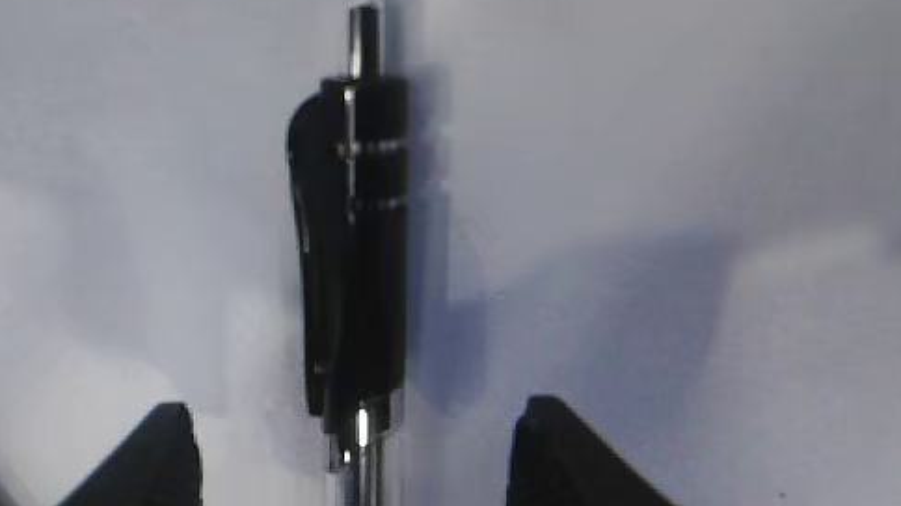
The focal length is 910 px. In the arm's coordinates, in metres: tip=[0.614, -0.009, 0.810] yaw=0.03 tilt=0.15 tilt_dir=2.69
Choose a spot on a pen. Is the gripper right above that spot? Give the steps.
Pen: pixel (360, 380)
Spot straight below the gripper: (354, 409)
Offset right in the image ≈ 0.001 m
Offset up in the image ≈ 0.004 m
Image right, in the arm's axes = (cos(yaw), sin(yaw)) = (cos(0.03), sin(0.03)) = (1.000, 0.030)
Image up, in the arm's axes = (-sin(yaw), cos(yaw)) = (-0.030, 1.000)
Move = offset right × image right + offset up × image up = 0.001 × (1.000, 0.030) + 0.004 × (-0.030, 1.000) = (0.001, 0.004) m
Goal = tip + move = (0.614, -0.009) + (0.001, 0.004) = (0.615, -0.005) m
Distance to move = √(0.001² + 0.004²) = 0.004 m
Lined up (within 0.02 m)? 0.004 < 0.02, so yes
